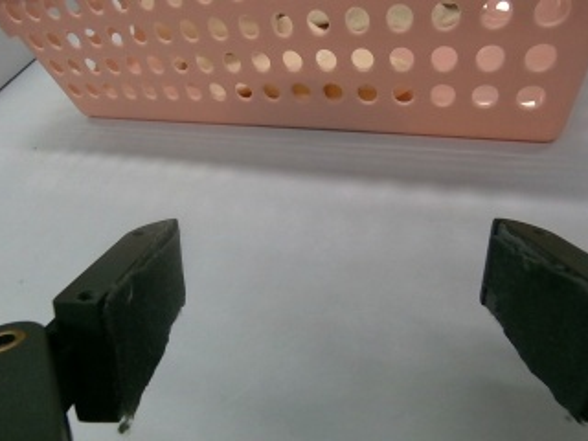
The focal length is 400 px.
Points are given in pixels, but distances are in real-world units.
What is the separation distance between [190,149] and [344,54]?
3.79 inches

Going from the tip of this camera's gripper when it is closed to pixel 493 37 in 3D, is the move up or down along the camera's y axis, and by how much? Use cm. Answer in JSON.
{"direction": "up", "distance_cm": 6.6}

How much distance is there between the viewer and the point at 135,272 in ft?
0.25

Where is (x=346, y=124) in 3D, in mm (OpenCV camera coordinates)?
(24, -44, 182)

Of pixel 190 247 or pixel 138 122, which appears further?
pixel 138 122

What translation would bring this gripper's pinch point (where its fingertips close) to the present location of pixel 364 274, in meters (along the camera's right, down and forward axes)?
(0.014, 0.012, 0.024)

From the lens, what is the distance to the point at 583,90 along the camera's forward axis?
168mm

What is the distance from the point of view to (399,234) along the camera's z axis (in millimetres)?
143

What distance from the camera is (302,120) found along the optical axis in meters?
0.19

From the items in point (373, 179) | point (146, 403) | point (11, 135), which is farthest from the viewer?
point (11, 135)

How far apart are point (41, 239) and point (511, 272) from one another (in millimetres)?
198

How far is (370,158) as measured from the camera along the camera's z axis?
0.17m

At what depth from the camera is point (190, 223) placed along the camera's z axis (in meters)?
0.17

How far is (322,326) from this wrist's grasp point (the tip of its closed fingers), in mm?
32

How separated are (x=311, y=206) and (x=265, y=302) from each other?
0.04 meters

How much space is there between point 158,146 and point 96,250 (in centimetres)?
7.0

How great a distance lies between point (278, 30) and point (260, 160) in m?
0.06

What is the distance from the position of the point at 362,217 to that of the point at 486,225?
43 millimetres

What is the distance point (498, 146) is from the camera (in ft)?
0.52

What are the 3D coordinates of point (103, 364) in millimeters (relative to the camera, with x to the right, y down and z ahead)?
(-32, 24, 66)

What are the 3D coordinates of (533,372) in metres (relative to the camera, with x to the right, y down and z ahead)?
(0.048, 0.030, 0.079)

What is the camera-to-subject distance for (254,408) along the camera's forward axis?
11.6 centimetres

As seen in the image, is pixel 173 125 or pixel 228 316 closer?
pixel 228 316

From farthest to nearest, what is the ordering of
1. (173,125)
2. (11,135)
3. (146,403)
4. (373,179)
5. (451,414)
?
(11,135), (173,125), (373,179), (146,403), (451,414)

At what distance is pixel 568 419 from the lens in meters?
0.09

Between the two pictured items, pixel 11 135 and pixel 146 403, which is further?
pixel 11 135

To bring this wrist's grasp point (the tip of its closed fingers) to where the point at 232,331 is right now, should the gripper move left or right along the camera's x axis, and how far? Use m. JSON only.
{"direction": "left", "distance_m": 0.031}
